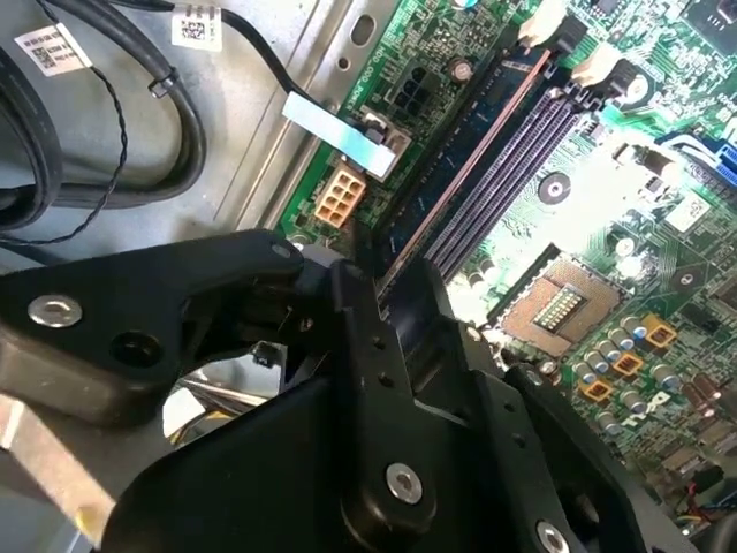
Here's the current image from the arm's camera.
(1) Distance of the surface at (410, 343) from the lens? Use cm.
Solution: 12.5 centimetres.
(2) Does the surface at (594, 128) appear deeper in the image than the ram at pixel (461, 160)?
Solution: Yes.
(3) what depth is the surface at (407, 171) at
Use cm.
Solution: 15.5 centimetres.
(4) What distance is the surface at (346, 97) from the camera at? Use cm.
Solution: 15.3 centimetres.
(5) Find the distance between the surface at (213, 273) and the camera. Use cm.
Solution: 9.0 centimetres.
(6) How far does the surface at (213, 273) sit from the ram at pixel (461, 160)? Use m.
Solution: 0.076 metres.
